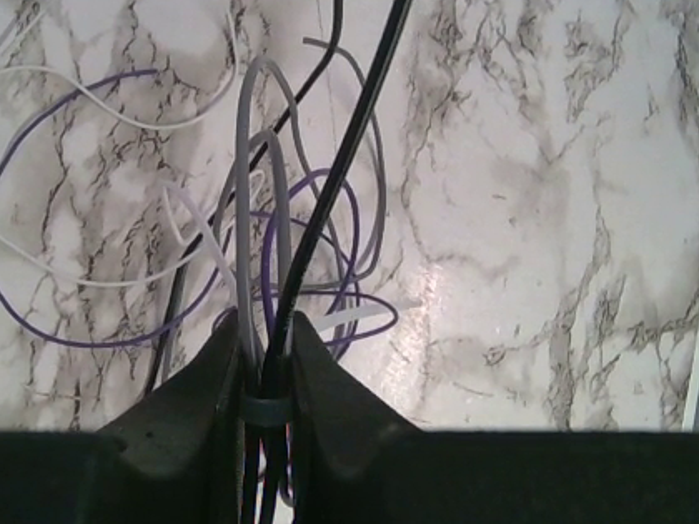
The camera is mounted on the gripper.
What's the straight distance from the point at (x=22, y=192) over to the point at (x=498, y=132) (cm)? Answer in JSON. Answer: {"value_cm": 24.6}
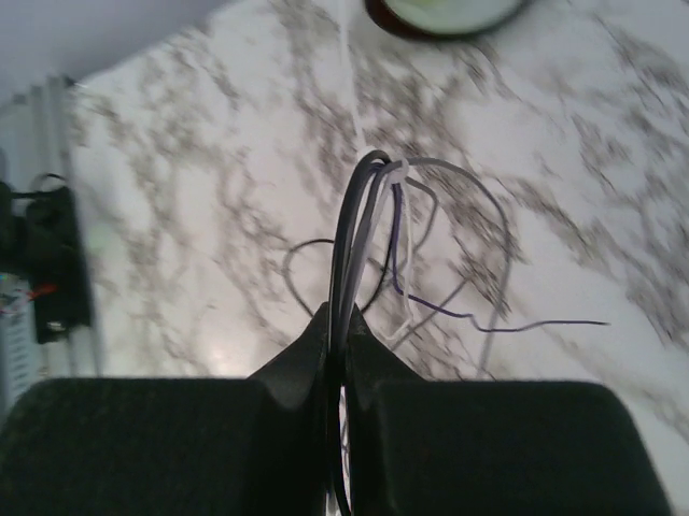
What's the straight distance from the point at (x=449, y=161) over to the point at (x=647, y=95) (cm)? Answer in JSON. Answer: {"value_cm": 19.6}
